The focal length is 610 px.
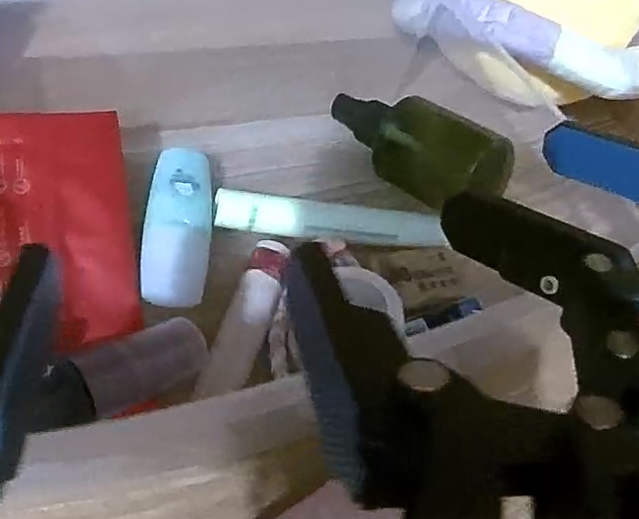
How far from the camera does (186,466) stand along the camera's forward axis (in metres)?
0.190

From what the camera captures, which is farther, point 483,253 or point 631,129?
point 631,129

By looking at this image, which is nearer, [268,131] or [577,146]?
[577,146]

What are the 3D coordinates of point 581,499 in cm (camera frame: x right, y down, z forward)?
(3.4, 3.2, 6.9)

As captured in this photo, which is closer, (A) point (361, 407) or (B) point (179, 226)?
(A) point (361, 407)

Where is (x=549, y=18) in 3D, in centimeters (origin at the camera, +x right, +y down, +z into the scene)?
(12.7, -11.6, 28.7)

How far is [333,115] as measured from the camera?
29.8cm

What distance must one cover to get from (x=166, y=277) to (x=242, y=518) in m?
0.089

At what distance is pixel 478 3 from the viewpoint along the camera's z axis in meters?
0.289

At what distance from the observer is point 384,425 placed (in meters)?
0.082

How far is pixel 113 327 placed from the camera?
0.195 meters

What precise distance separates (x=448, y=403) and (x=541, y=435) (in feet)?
0.054

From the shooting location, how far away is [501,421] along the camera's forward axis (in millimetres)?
85

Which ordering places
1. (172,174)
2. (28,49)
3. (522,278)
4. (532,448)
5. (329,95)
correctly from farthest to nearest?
(329,95)
(172,174)
(28,49)
(522,278)
(532,448)

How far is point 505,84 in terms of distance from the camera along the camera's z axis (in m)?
0.260

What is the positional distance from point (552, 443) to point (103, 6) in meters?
0.202

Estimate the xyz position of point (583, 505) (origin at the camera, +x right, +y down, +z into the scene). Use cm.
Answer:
(3.4, 3.2, 6.7)

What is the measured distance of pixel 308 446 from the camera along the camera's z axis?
208 mm

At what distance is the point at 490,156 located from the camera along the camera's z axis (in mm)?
241

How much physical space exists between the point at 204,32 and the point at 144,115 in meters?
0.049

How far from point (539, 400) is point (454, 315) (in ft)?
0.186

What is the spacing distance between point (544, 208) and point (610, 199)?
0.116 feet

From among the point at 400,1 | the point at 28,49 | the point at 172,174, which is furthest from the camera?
the point at 400,1
